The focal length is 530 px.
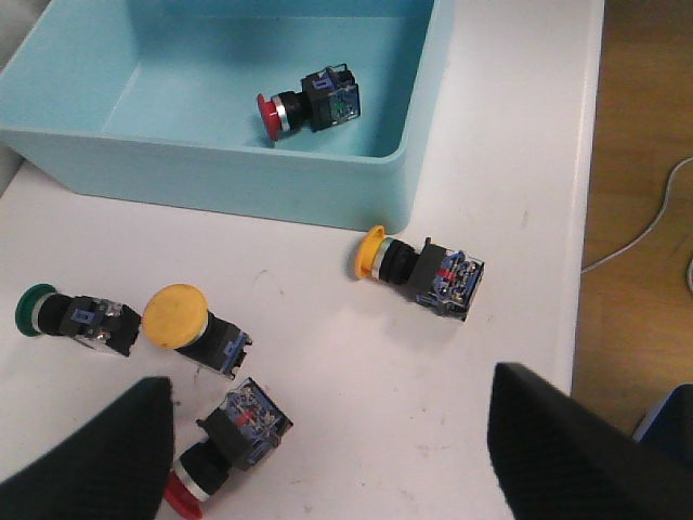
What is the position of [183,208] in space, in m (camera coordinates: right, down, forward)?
(-0.136, -0.025, 0.446)

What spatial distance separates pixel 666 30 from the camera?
1.31 metres

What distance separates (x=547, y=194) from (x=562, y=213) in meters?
0.02

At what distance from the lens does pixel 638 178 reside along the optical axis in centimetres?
116.5

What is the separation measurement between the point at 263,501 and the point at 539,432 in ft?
0.95

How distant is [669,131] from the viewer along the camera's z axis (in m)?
1.20

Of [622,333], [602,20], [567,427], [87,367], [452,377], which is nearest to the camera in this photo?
[567,427]

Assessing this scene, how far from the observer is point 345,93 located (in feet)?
1.37

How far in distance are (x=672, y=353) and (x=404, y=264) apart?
916 mm

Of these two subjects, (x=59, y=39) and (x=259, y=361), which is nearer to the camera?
(x=259, y=361)

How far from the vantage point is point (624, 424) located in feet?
3.25

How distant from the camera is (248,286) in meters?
0.40

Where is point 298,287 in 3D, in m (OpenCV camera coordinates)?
(-0.036, 0.037, 0.396)

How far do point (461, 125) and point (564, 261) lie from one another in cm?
13.4

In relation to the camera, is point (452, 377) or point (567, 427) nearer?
point (567, 427)

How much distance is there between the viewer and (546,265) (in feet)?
1.20

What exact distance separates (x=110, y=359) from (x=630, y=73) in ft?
4.30

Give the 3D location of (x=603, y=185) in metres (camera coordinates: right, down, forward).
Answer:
(0.559, -0.114, 1.169)

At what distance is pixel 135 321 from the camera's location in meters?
0.39

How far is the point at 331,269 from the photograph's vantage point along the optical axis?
15.64 inches

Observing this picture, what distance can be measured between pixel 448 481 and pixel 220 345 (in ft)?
0.54

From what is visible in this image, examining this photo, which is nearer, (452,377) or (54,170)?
(452,377)

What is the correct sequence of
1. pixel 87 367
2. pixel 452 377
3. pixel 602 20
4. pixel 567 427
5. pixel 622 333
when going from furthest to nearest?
pixel 622 333, pixel 602 20, pixel 87 367, pixel 452 377, pixel 567 427
